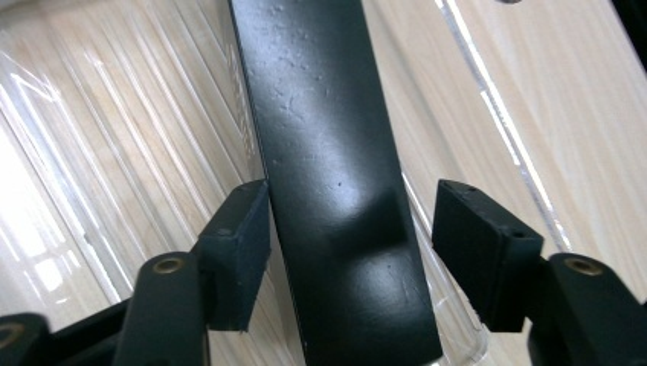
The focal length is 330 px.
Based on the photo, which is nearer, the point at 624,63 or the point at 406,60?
the point at 406,60

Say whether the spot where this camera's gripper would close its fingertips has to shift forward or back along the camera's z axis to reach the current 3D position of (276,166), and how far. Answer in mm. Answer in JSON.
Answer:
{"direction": "back", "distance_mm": 19}

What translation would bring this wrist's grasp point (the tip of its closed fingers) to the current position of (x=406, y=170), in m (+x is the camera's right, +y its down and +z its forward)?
(0.038, -0.014, 0.074)

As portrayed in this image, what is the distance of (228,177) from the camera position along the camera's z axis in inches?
6.23

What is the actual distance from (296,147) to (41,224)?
0.120 m

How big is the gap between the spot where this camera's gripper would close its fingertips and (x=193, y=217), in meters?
0.080

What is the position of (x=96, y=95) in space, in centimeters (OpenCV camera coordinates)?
(-10.0, -3.9, 14.6)

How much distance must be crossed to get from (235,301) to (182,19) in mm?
145

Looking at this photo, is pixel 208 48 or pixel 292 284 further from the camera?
pixel 208 48

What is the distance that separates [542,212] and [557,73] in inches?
3.87

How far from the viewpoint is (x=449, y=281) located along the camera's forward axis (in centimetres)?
18.8

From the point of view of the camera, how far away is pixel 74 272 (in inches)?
5.42

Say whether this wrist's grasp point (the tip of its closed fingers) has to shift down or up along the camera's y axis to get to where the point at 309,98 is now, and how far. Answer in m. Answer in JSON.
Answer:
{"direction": "up", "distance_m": 0.031}

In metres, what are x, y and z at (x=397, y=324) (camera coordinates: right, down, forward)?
(0.021, 0.040, 0.095)

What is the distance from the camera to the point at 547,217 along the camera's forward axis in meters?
0.212

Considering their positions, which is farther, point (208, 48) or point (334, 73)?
point (208, 48)

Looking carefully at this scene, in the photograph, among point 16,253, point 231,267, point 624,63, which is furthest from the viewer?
point 624,63

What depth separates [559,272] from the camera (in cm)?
6.3

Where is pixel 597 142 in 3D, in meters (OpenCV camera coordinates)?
(0.193, -0.028, 0.232)

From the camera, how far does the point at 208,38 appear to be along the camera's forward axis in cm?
16.2

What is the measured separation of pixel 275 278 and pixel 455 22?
0.188m

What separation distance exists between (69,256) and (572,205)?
0.286 metres

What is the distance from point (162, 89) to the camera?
154 millimetres

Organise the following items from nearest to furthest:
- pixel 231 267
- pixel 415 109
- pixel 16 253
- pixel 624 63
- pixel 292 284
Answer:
pixel 231 267, pixel 292 284, pixel 16 253, pixel 415 109, pixel 624 63

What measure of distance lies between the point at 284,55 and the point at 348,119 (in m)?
0.026

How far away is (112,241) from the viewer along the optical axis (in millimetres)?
143

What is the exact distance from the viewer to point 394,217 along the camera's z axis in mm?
97
